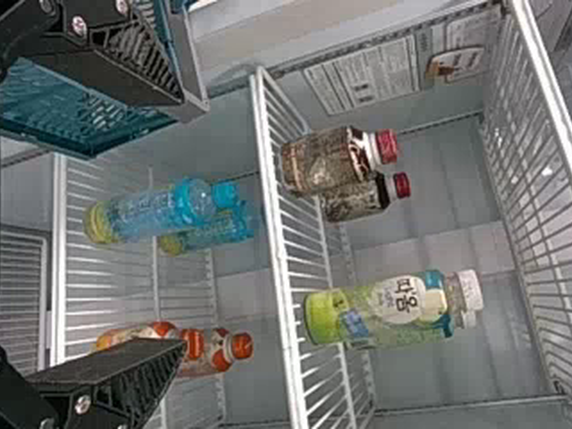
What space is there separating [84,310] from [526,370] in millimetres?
645

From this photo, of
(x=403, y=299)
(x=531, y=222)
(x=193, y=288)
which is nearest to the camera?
(x=403, y=299)

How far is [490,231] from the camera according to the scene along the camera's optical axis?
619 millimetres

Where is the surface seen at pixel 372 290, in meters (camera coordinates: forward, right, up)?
(0.388, 0.088, -0.077)

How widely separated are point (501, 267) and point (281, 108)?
433 millimetres

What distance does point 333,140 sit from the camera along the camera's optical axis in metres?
0.412

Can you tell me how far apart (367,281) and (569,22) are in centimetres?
47.6

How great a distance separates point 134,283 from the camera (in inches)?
23.80

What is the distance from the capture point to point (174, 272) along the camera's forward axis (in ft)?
2.287

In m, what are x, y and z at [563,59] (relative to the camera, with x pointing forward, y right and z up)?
(0.504, 0.390, 0.218)

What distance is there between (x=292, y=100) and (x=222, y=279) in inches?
15.76

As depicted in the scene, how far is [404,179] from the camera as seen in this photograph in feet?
1.760

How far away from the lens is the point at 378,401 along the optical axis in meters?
0.651

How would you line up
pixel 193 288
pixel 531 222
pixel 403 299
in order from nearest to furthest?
pixel 403 299 → pixel 531 222 → pixel 193 288

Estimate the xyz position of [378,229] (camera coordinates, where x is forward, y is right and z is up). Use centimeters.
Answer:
(70.2, 17.0, -2.8)

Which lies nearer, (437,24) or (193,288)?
(437,24)

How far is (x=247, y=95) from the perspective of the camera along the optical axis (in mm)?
524

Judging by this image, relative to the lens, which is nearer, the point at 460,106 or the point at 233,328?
the point at 460,106

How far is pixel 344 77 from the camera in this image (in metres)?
0.508

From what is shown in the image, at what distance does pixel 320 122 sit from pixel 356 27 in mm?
206

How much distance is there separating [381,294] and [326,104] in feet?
1.014

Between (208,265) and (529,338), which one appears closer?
(529,338)

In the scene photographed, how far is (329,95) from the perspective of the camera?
54.6cm
